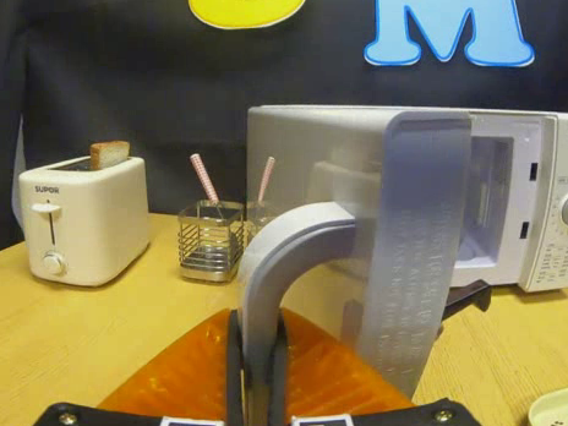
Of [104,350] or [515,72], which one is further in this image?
[515,72]

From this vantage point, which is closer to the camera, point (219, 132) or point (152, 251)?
point (152, 251)

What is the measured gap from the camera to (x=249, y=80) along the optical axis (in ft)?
2.438

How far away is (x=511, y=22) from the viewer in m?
0.594

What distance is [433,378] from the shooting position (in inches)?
12.20

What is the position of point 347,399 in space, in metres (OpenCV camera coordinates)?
(0.017, 0.056, 0.092)

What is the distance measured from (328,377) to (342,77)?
698mm

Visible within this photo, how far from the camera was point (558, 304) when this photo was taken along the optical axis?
0.397 metres

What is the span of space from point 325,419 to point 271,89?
73.8 cm

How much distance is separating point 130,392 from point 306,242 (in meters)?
0.070

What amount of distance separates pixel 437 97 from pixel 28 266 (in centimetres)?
76.6

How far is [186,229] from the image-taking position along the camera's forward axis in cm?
52.5

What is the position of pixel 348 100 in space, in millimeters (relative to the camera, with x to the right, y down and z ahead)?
(123, -237, 716)

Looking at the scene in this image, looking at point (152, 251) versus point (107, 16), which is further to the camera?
point (107, 16)

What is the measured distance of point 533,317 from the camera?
38.2 centimetres

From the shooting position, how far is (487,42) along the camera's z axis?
2.024 feet

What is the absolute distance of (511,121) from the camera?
36.1 centimetres
